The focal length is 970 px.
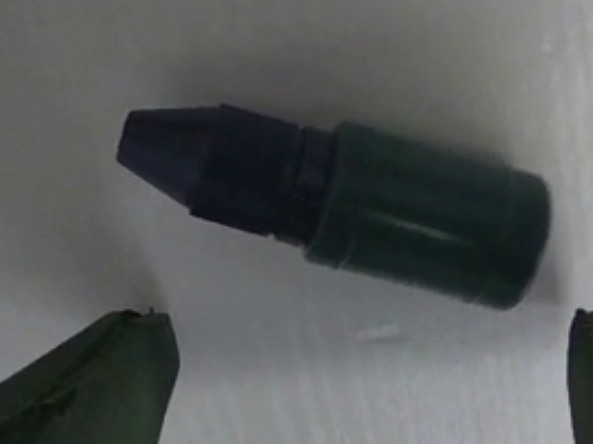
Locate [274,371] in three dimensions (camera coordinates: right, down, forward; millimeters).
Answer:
(-3, 24, 156)

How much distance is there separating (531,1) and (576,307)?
0.163ft

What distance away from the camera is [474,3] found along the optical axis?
129 mm

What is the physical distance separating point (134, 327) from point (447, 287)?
44 millimetres

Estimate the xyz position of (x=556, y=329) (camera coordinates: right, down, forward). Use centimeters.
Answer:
(4.2, 1.7, 15.1)

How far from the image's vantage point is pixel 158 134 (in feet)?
0.404

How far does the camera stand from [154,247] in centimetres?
14.7

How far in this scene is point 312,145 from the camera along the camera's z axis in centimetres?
12.4

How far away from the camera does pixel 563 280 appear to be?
0.147m

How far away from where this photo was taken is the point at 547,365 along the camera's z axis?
0.154m

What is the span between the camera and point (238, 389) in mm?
157

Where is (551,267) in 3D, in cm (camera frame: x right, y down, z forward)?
(4.0, 0.7, 14.6)

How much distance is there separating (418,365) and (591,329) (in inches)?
1.26

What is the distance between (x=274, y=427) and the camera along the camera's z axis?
161 mm

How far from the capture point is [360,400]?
0.158 metres
